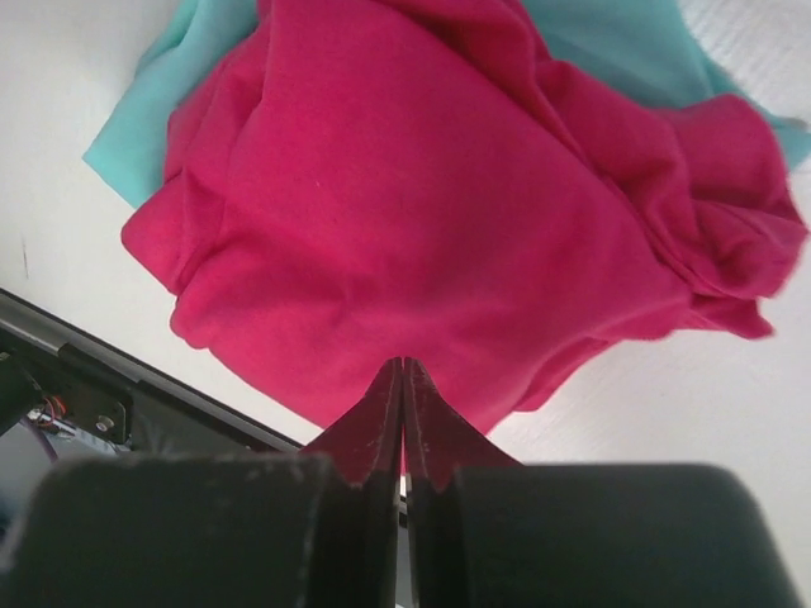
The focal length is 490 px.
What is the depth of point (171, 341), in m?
0.317
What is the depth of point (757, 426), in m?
0.247
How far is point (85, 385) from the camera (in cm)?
36.3
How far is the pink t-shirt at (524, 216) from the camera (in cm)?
17.7
